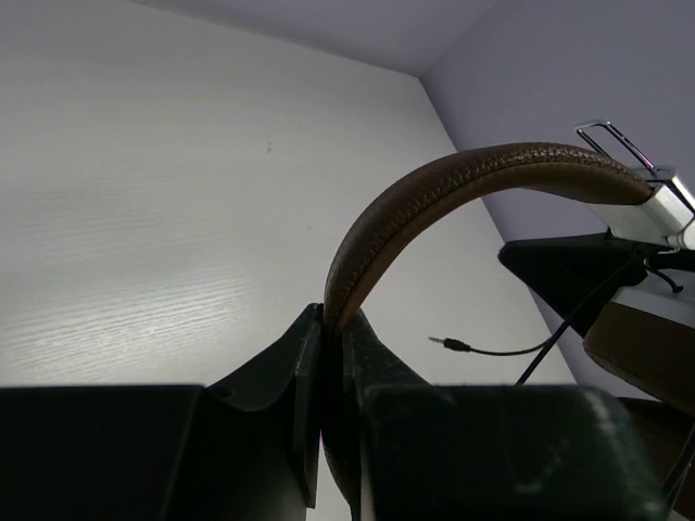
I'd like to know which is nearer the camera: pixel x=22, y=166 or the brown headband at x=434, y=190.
brown headband at x=434, y=190
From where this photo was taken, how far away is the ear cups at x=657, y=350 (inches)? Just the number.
5.8
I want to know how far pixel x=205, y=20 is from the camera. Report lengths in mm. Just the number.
532
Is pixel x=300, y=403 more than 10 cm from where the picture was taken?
No
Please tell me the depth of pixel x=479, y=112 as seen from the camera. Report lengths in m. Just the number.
0.804
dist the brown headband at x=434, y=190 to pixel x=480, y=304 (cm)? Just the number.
56.6
